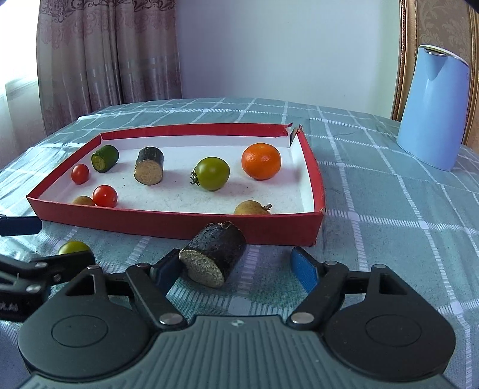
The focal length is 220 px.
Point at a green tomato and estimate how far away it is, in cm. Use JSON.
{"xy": [210, 173], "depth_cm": 21.7}
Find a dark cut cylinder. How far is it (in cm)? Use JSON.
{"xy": [212, 254], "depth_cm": 12.4}
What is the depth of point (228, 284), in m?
0.145
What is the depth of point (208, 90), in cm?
121.0
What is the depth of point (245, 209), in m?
0.171
